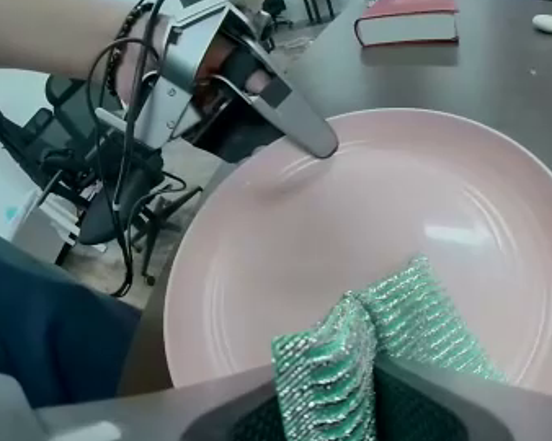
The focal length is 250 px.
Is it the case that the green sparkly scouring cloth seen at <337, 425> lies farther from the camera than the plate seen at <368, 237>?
No
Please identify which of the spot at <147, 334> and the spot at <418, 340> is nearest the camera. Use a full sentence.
Weighing the spot at <147, 334> against the spot at <418, 340> for camera distance, the nearer is the spot at <418, 340>.
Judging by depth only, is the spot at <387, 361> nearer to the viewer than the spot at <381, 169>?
Yes
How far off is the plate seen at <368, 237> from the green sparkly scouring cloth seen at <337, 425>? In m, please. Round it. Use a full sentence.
The distance of the green sparkly scouring cloth seen at <337, 425> from the plate seen at <368, 237> is about 0.11 meters.
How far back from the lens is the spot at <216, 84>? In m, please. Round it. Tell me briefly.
The depth of the spot at <216, 84> is 0.17 meters.
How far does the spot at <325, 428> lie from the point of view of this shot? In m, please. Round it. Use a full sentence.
The camera sees the spot at <325, 428> at a depth of 0.06 meters.
